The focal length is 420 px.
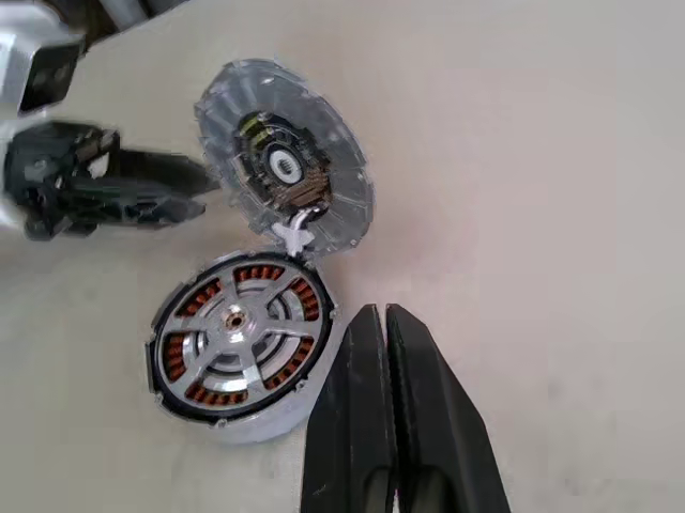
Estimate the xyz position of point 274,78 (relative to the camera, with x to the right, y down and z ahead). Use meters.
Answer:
(-0.024, -0.066, 0.157)

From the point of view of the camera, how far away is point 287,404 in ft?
0.57

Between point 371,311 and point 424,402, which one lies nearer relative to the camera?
point 424,402

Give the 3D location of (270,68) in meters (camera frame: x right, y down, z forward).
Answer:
(-0.026, -0.069, 0.156)

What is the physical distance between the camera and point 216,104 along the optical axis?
0.577 ft

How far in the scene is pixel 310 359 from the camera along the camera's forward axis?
6.87 inches

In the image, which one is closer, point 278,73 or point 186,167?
point 278,73

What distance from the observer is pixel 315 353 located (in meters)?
0.18

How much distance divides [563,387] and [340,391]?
0.14 metres

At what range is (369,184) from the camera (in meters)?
0.17

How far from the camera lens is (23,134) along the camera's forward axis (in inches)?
9.22

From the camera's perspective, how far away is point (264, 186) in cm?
19.3

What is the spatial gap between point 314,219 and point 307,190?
1.5cm

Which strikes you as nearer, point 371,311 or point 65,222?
point 371,311

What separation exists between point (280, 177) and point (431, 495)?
0.15 m

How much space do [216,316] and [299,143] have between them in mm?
89

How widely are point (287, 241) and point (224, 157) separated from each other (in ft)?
0.16

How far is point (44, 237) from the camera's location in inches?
9.31

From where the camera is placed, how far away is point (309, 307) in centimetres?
19.1

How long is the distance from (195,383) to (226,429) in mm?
24

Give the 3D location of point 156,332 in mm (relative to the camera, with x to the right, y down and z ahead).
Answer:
(-86, 36, 197)

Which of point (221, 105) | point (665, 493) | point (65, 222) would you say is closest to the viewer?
point (665, 493)

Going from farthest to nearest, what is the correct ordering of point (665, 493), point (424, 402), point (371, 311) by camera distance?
point (665, 493) > point (371, 311) > point (424, 402)
